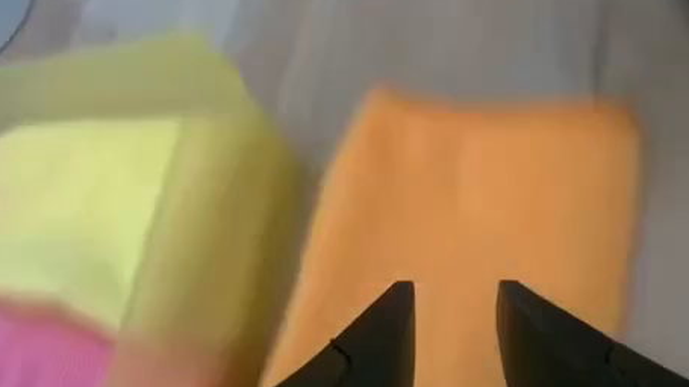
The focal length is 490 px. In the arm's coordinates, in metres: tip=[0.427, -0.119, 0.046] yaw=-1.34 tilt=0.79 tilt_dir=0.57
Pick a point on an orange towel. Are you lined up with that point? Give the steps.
Orange towel: pixel (471, 232)
Spot straight below the gripper: (500, 341)
Error right in the picture ≈ -0.008 m
Error up in the picture ≈ 0.038 m
Picture right, in the arm's axes = (cos(yaw), sin(yaw)) = (cos(-1.34), sin(-1.34)) = (0.229, -0.973)
Picture up, in the arm's axes = (-sin(yaw), cos(yaw)) = (0.973, 0.229)
Move = error right * picture right + error up * picture up = -0.008 * (0.229, -0.973) + 0.038 * (0.973, 0.229) = (0.035, 0.016) m
New position = tip + move = (0.427, -0.119) + (0.035, 0.016) = (0.462, -0.103) m
Length of the move = sqrt(0.035^2 + 0.016^2) = 0.038 m
Lined up (within 0.02 m)? 0.038 >= 0.02, so no
